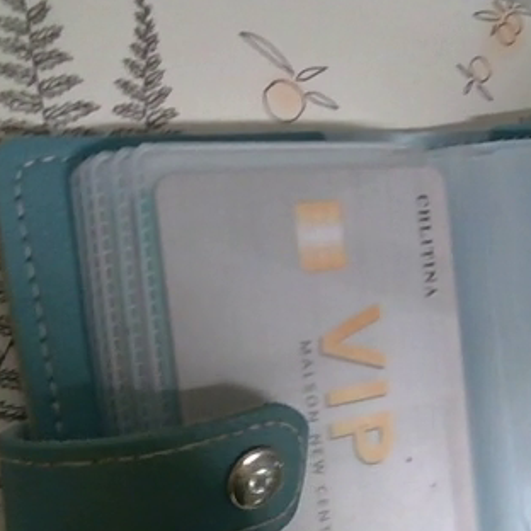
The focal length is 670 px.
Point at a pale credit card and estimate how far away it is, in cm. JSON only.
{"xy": [308, 279], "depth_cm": 10.9}
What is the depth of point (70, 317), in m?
0.10
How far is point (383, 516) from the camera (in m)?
0.12
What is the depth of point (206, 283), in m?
0.10
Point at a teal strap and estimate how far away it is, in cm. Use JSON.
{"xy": [91, 504], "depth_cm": 8.8}
